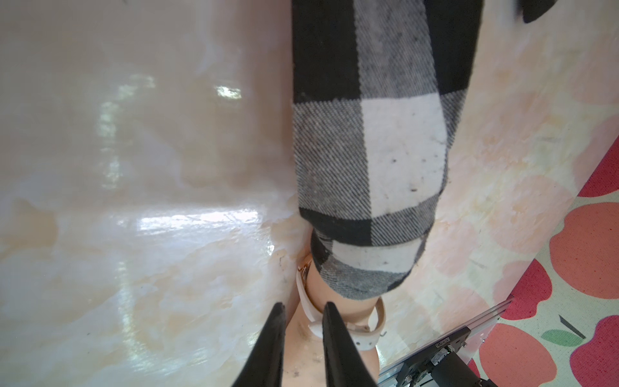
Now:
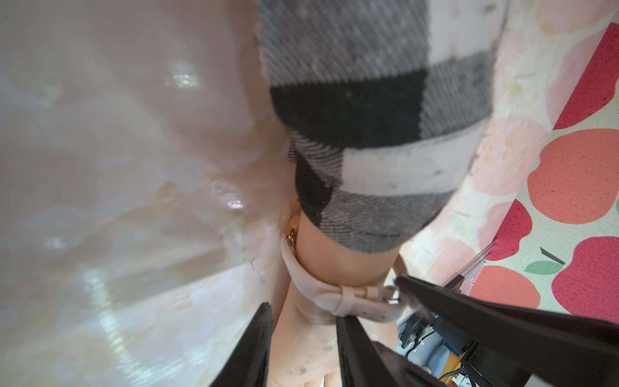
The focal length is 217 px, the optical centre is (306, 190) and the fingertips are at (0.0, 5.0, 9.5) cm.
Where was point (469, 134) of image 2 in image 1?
[404, 247]
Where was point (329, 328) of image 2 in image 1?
[319, 344]
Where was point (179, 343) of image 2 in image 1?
[218, 331]
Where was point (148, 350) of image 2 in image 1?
[199, 332]
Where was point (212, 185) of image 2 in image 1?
[259, 230]
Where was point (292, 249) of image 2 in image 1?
[303, 279]
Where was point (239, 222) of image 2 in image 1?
[271, 255]
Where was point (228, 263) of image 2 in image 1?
[260, 280]
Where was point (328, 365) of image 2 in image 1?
[316, 377]
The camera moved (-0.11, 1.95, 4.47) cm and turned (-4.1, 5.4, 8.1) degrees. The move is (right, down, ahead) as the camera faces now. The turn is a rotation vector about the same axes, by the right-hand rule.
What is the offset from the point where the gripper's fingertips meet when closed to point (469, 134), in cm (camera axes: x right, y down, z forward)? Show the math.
Same point in image 1: (404, 247)
Lens distortion: small
Corrected for the turn = (404, 247) rotated by (4.1, -5.4, -8.1) degrees = (385, 217)
Disparity in x = 385 - 469 = -84 px
Pixels from centre = 385 - 306 = 79 px
Depth = (focal length * move right - pixels from centre * move ahead) / disparity = (217 * (-0.11) - 79 * 4.47) / (-84) = (-23.87 - 353.13) / (-84) = -377 / (-84) = 4.5 cm
Right of the camera = (x - centre x) * depth / focal length = (469 - 306) * 4.5 / 217 = 3.4 cm
Down from the camera = (y - centre y) * depth / focal length = (134 - 190) * 4.5 / 217 = -1.2 cm
From the fingertips = (right, down, depth) - fingertips = (3.4, -1.2, 4.5) - (0.0, 5.0, 9.5) = (3.4, -6.2, -5.0) cm
Between the fingers? no
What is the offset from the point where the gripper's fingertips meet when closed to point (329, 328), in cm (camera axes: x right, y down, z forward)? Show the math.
Same point in image 1: (319, 344)
Lens distortion: small, but non-square pixels can throw off triangulation
Depth: about 10.1 cm
Right of the camera: about 1.0 cm
Down from the camera: about 6.0 cm
From the fingertips = (right, down, depth) - fingertips = (1.0, 6.0, 10.1) - (0.0, 5.0, 9.5) = (1.0, 1.0, 0.6) cm
Between the fingers? maybe
